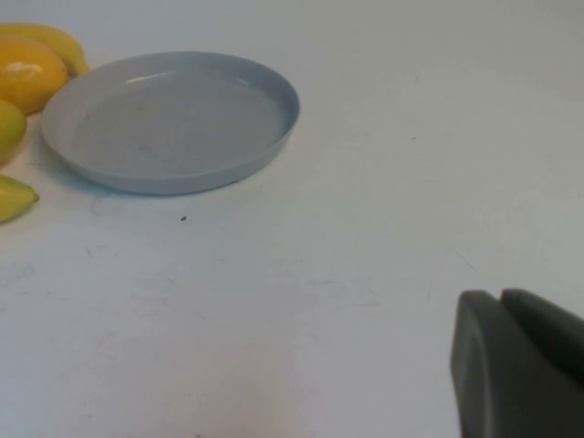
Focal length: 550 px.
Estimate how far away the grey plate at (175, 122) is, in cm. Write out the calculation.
Real span ≈ 18.7 cm
Opposite edges: (42, 123), (295, 123)
Span in pixels = 295 − 42 = 253 px
Distance = focal length × real span ÷ span in pixels = 550 × 18.7 ÷ 253 = 40.7 cm
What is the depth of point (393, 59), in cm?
54.7
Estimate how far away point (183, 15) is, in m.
0.622
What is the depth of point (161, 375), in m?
0.272
